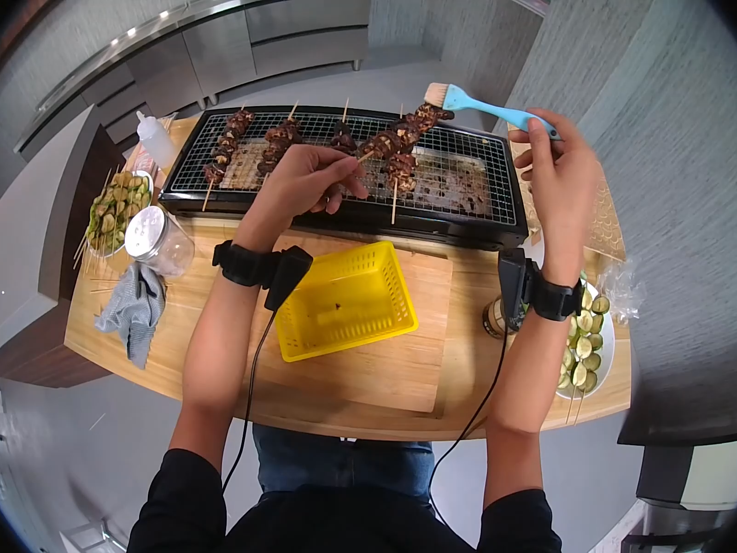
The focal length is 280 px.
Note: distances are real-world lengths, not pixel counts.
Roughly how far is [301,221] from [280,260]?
6.47 inches

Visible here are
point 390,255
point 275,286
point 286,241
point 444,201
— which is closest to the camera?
point 275,286

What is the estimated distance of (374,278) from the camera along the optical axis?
38.6cm

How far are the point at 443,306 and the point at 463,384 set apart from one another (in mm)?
115

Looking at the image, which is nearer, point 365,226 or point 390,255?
point 390,255

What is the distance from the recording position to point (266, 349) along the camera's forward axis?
13.89 inches

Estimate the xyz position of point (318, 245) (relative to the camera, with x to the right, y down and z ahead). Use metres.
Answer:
(-0.072, -0.044, 0.405)

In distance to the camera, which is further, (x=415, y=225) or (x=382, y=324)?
(x=415, y=225)

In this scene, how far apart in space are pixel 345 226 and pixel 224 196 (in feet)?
0.64

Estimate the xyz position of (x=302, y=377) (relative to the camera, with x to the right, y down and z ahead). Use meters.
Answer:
(-0.085, 0.131, 0.343)

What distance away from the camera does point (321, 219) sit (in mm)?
427

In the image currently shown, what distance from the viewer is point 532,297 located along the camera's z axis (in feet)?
0.80

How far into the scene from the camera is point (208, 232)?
42.2cm

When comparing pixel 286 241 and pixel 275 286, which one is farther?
pixel 286 241

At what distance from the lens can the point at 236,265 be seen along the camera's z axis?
251 mm

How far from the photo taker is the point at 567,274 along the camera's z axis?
20.1 centimetres

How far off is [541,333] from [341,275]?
25.6 centimetres

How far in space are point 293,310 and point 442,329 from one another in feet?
0.66

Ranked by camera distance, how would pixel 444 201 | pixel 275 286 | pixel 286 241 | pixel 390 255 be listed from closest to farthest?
pixel 275 286 → pixel 390 255 → pixel 286 241 → pixel 444 201

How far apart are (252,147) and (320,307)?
34.7cm

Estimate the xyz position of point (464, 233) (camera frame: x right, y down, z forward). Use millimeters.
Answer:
(155, -69, 439)

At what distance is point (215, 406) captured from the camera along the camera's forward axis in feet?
0.88

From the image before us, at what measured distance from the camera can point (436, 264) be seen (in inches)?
15.99
